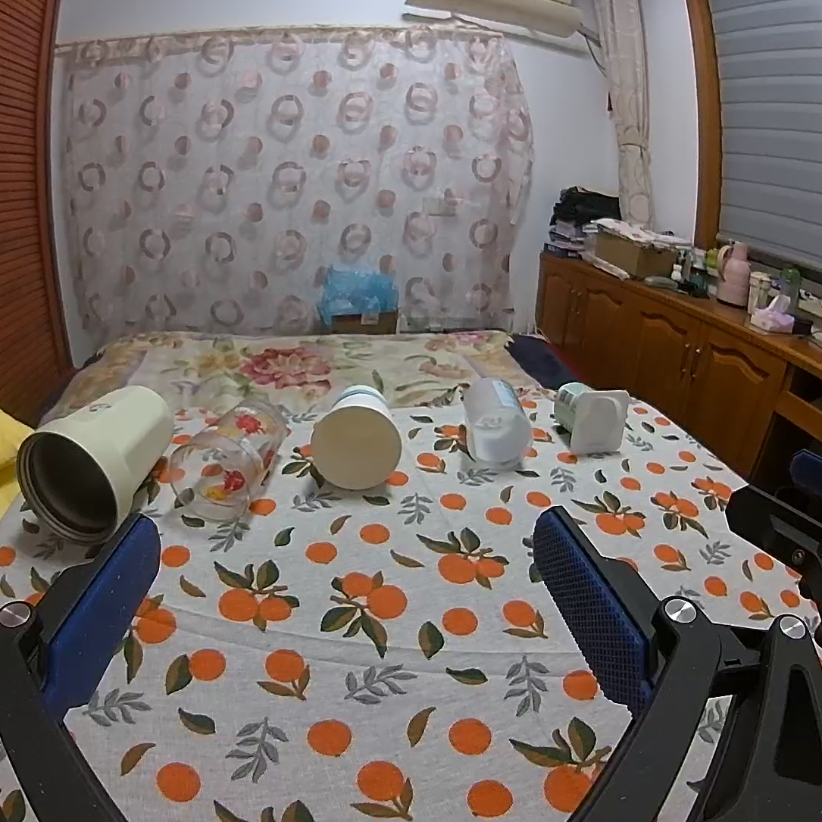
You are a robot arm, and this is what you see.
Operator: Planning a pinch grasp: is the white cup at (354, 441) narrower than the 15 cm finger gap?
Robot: yes
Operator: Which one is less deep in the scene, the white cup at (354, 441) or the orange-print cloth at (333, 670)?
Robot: orange-print cloth
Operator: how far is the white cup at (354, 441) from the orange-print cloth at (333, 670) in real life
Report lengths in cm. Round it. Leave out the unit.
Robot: 18
